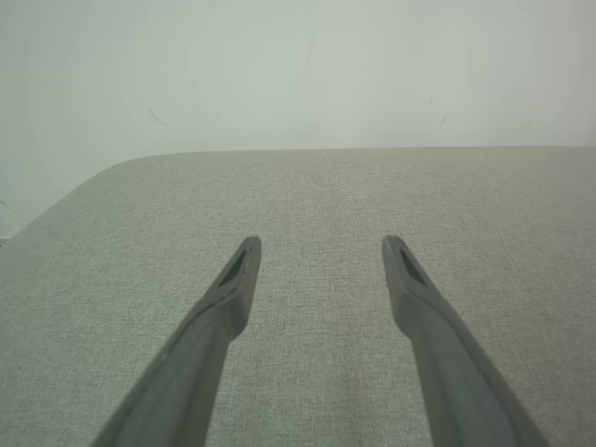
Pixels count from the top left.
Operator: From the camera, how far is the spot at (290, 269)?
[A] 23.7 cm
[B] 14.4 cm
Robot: [A]
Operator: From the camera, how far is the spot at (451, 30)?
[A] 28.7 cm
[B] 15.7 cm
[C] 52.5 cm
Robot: [C]
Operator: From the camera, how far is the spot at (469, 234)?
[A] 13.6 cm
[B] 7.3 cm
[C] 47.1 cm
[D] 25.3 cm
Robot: [D]
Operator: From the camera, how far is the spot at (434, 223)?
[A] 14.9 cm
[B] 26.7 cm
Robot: [B]
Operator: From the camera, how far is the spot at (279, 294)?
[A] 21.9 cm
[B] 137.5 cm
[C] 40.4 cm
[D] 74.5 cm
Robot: [A]
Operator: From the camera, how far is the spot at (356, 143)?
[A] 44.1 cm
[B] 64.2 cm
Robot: [B]
